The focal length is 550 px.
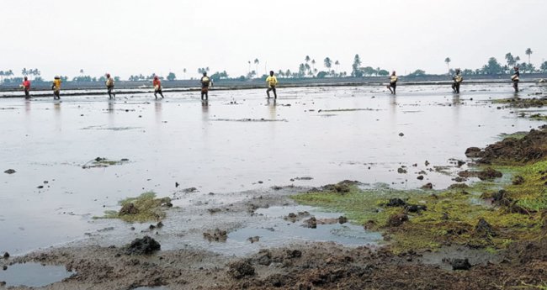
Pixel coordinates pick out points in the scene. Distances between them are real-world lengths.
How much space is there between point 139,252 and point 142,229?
103cm

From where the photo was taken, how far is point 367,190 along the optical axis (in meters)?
8.60

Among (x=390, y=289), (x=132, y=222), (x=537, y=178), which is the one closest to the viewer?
(x=390, y=289)

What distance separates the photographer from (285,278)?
5027 mm

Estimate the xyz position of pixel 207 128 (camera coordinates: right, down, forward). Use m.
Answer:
(-2.23, -0.57, 18.52)

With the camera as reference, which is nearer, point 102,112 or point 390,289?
point 390,289

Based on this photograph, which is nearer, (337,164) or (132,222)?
(132,222)

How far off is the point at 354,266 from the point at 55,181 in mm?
6327

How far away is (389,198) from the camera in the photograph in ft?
26.2

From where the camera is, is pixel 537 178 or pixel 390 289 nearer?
pixel 390 289

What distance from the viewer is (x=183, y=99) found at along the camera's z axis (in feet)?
136

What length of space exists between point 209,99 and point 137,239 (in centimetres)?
3575

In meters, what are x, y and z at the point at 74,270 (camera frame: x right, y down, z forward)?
(-1.98, 1.25, 5.45)

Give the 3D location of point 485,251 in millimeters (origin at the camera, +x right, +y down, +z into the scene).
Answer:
(2193, 1103, 5664)

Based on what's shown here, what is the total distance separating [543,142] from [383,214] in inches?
232

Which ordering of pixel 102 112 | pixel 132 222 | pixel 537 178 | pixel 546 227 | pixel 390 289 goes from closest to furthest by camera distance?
1. pixel 390 289
2. pixel 546 227
3. pixel 132 222
4. pixel 537 178
5. pixel 102 112

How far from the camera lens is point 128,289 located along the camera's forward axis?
4.97 meters

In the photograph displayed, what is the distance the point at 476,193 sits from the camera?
8148 mm

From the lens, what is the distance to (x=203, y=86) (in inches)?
1455

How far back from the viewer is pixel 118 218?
7.31 m

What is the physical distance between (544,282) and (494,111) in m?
21.0

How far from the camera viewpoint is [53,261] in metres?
5.69

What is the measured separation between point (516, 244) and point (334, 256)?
188 centimetres
